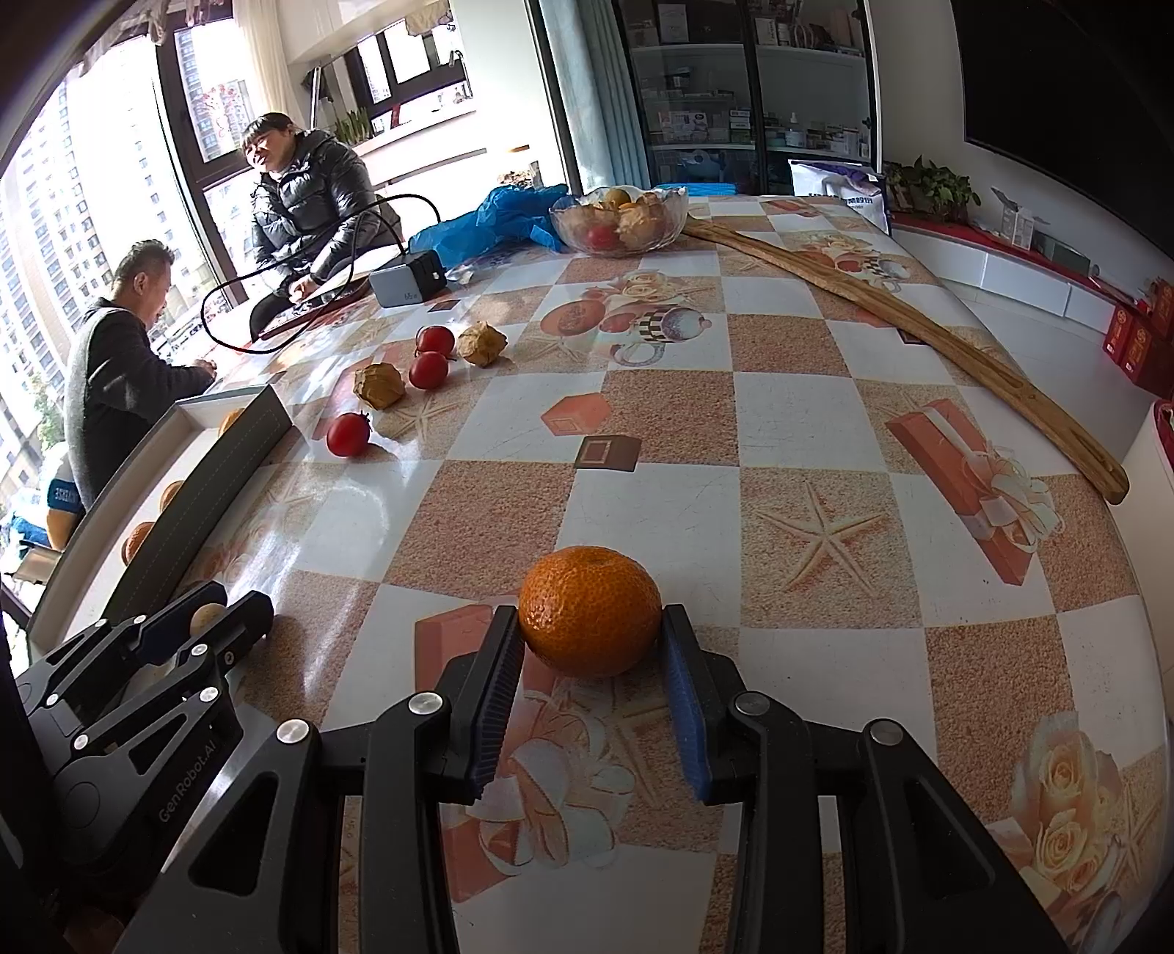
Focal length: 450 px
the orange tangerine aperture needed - 4 cm
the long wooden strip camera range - 21 cm
